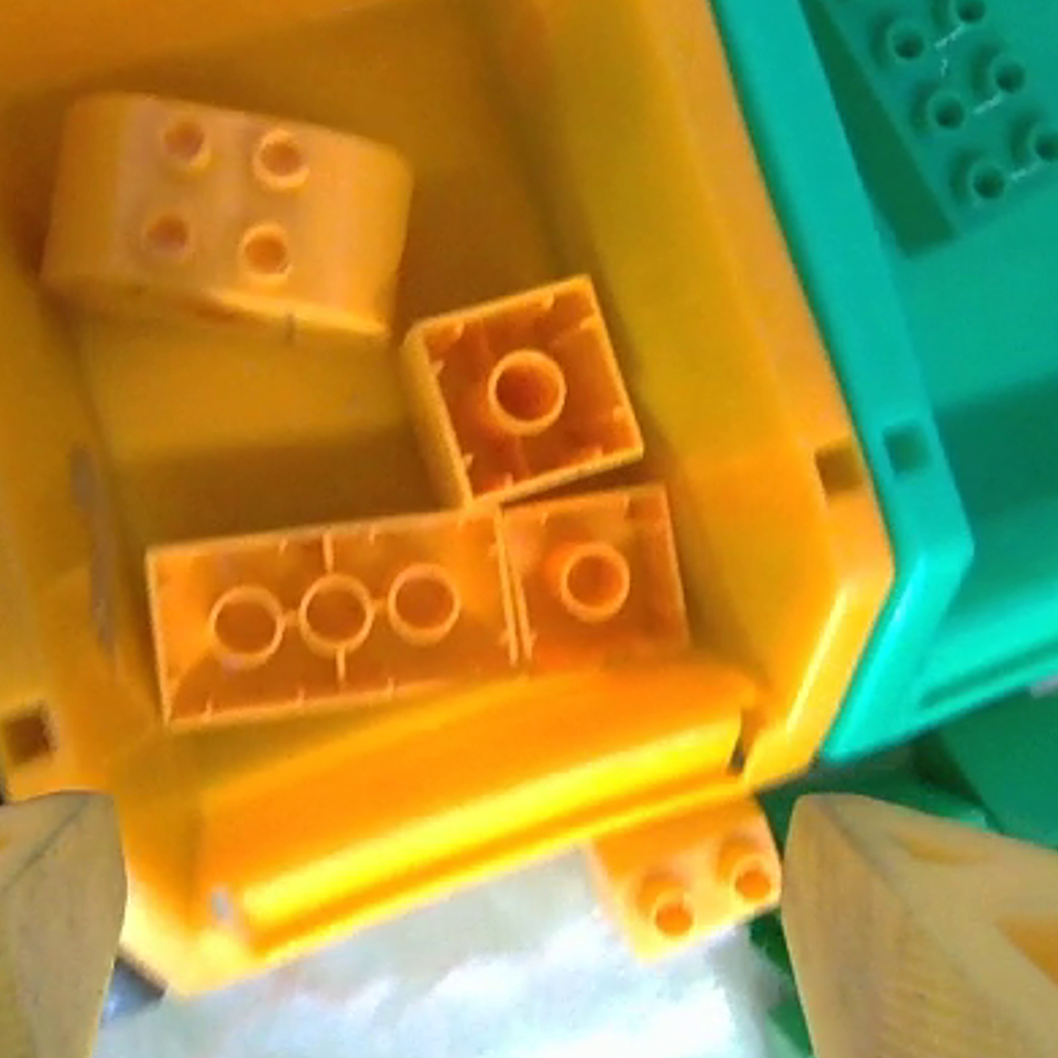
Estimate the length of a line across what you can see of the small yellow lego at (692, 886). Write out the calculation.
Actual span ~ 2.2 cm
Edge pixels: (670, 819), (709, 937)
Span in the image = sqrt((709 - 670)**2 + (937 - 819)**2) = 124 px
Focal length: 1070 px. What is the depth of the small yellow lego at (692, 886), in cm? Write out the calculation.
Depth = focal length * actual span / span in the image = 1070 * 2.2 / 124 = 19.0 cm
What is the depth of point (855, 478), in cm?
14.9
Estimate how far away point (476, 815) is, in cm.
17.6
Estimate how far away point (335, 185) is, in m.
0.181
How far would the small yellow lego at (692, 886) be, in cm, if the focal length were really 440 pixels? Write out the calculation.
Depth = focal length * actual span / span in the image = 440 * 2.2 / 124 = 7.8 cm
